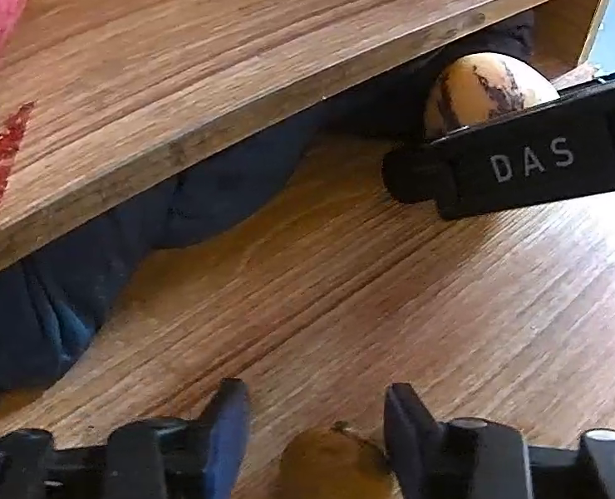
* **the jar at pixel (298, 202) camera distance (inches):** No jar in view
